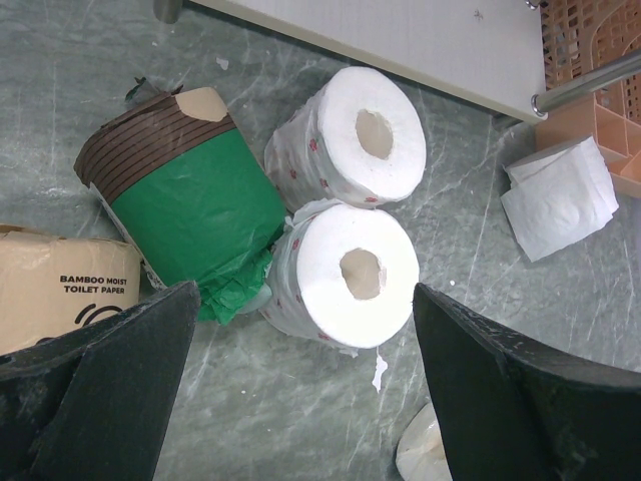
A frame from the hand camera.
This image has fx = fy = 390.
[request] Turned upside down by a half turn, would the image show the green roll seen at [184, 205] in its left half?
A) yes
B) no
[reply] B
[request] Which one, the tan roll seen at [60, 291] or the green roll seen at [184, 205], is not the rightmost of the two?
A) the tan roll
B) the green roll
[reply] A
